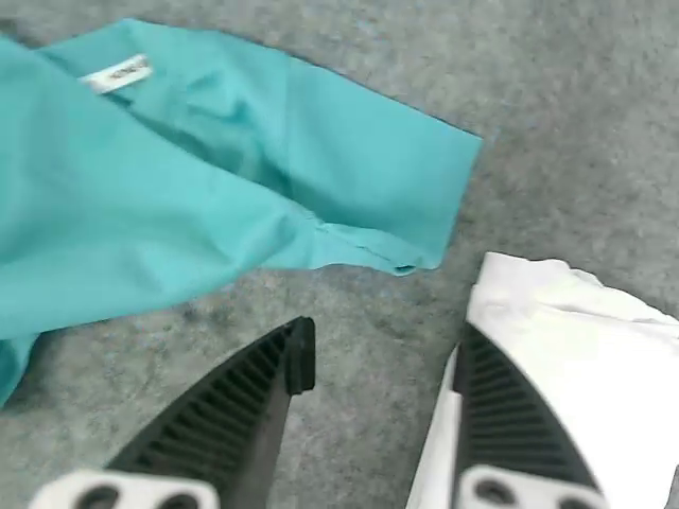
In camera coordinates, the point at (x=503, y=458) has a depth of 0.081 m.
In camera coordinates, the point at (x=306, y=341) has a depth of 0.127 m.
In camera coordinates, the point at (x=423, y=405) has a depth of 0.262 m.
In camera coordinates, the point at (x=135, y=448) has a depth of 0.083 m.
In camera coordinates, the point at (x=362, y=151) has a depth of 0.244 m.
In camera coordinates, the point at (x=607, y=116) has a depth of 0.264 m.
